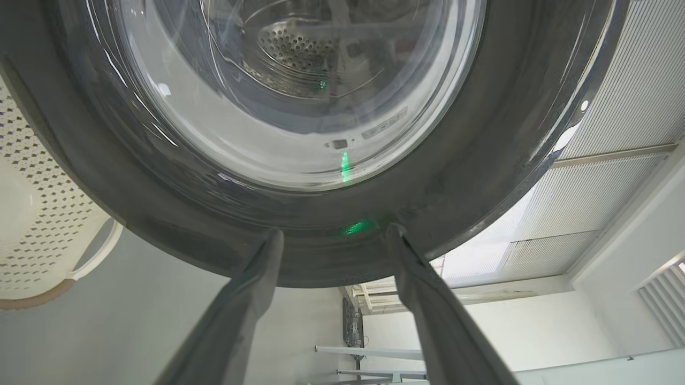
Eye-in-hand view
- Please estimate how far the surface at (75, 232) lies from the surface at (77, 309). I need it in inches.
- 6 inches
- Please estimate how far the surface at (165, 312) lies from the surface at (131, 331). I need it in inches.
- 3 inches
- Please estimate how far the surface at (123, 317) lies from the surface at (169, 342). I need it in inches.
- 5 inches
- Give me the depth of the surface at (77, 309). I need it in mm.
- 374 millimeters
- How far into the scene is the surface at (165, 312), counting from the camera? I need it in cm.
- 54 centimeters
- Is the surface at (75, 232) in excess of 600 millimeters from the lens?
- no
